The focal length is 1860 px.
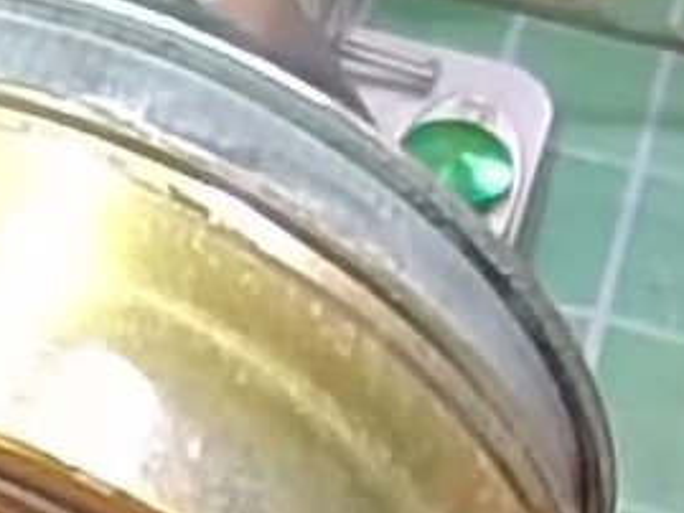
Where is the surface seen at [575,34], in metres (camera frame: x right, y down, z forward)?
(0.057, -0.054, 0.455)

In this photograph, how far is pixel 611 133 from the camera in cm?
45.7

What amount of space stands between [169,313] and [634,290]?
0.907ft

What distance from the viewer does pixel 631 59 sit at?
45.7cm

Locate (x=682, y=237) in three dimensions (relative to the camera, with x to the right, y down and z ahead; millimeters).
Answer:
(80, -4, 441)

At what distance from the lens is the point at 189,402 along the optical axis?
0.163 metres

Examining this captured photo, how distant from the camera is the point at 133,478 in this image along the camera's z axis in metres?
0.156

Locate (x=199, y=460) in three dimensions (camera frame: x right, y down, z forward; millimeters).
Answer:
(-12, 18, 160)

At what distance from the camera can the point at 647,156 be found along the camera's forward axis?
1.476ft

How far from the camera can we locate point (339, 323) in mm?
161

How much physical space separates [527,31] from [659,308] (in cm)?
7.7

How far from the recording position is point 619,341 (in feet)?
1.370

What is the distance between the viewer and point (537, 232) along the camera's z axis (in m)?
0.442

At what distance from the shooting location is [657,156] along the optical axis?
0.451 m
